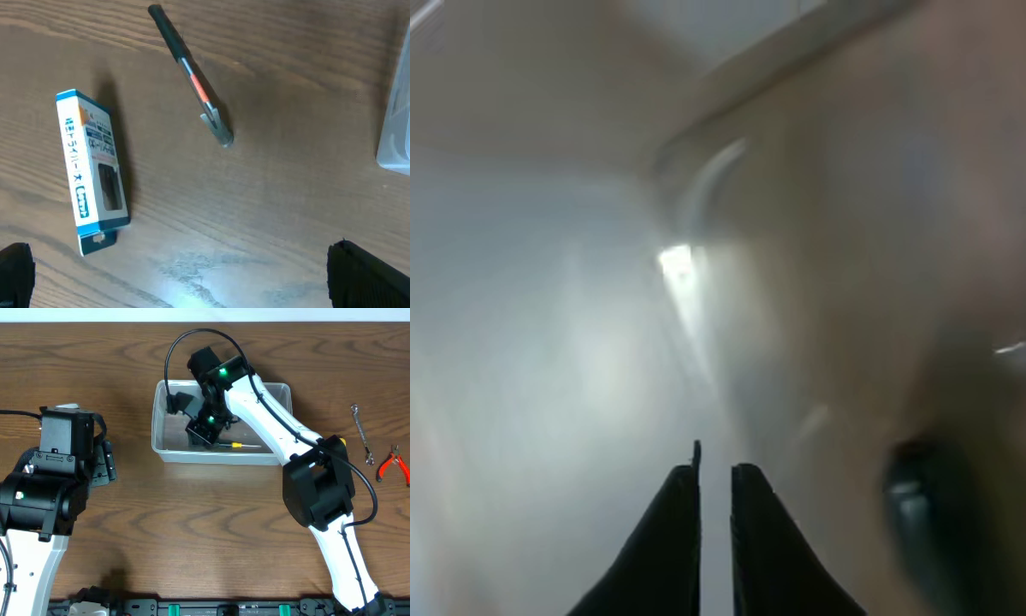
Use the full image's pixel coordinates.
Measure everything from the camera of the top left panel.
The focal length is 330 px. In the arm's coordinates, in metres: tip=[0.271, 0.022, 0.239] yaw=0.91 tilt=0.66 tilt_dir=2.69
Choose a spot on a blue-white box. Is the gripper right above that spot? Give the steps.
Blue-white box: pixel (91, 172)
Spot straight below the gripper: (226, 219)
Error right in the picture ~ -0.115 m
Error up in the picture ~ 0.041 m
Picture right, in the arm's axes = (cos(yaw), sin(yaw)) = (cos(0.91), sin(0.91)) = (0.614, 0.790)
Picture up, in the arm's axes = (-sin(yaw), cos(yaw)) = (-0.790, 0.614)
Move = error right * picture right + error up * picture up = -0.115 * (0.614, 0.790) + 0.041 * (-0.790, 0.614) = (-0.103, -0.066) m
New position = tip + move = (0.271, 0.022) + (-0.103, -0.066) = (0.168, -0.044) m
Length of the move = sqrt((-0.103)**2 + (-0.066)**2) = 0.122 m
Lined up (within 0.02 m)? 0.122 >= 0.02, so no
